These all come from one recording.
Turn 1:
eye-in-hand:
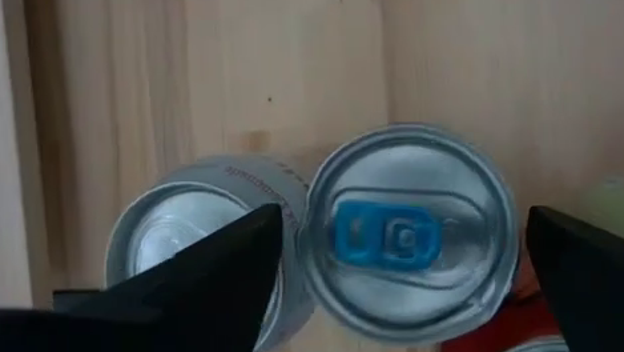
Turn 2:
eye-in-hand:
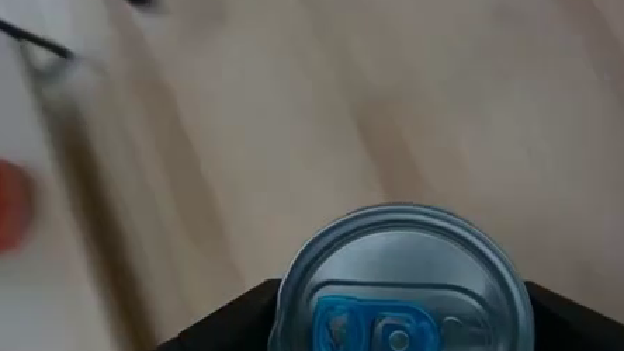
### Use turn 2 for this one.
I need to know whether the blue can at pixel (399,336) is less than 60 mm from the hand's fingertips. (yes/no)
Yes

